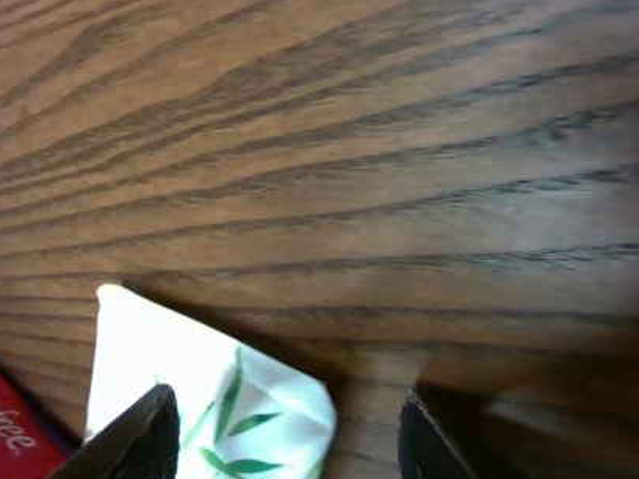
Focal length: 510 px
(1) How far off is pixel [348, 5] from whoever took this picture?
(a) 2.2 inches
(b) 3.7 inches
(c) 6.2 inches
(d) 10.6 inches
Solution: b
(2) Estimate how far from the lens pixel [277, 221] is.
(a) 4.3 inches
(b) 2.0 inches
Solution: a
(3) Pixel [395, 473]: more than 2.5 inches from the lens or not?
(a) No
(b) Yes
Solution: b
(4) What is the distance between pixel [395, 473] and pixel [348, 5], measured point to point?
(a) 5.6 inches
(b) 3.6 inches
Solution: b
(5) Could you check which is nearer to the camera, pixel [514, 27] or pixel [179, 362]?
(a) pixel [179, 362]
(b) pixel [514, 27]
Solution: b
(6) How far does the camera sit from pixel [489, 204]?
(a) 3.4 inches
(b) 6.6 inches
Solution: a
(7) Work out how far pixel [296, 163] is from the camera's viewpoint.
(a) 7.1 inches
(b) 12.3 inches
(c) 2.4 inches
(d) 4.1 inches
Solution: d
